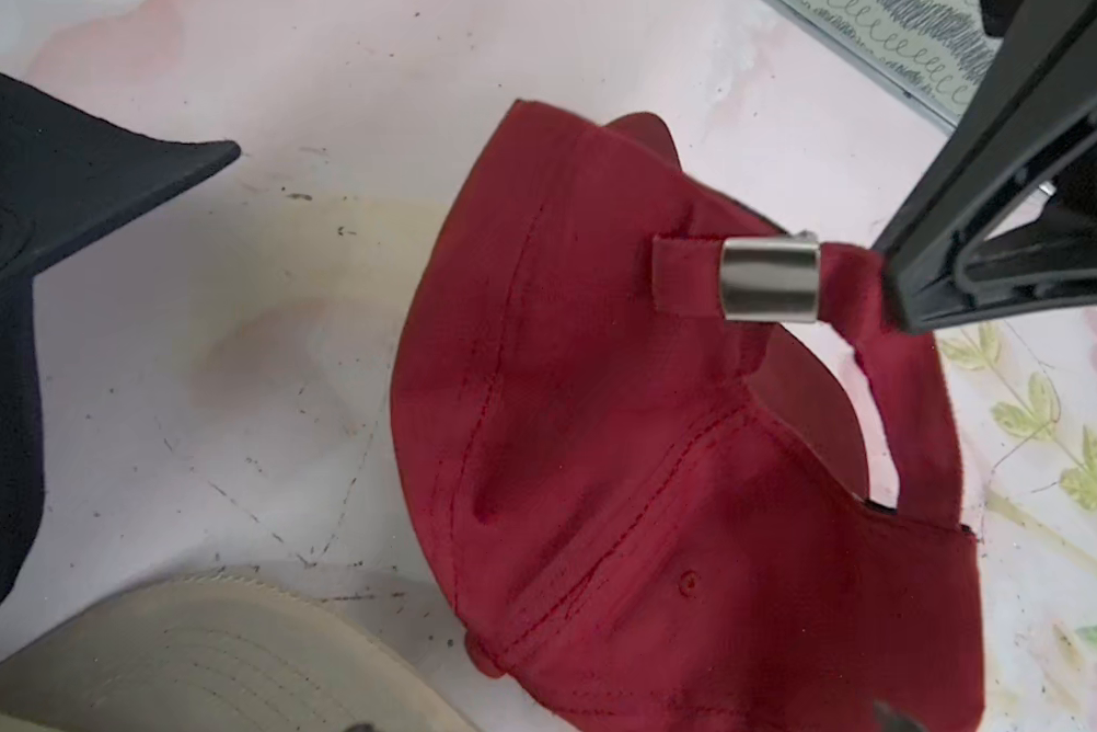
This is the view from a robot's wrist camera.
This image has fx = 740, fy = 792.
Q: In the real world, how wide is the silver buckle at (x=765, y=265)? Give it in centimetres. A rough figure will do. Format: JSON
A: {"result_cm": 2}
Q: Depth estimate for the red cap at (x=670, y=562), please. Give it in centimetres. A rough figure will do. Format: JSON
A: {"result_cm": 22}
Q: Estimate how far the silver buckle at (x=765, y=265) lies from the red cap at (x=670, y=562) in the physical scene. Give it in centimetres. A rough figure will do. Format: JSON
A: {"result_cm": 10}
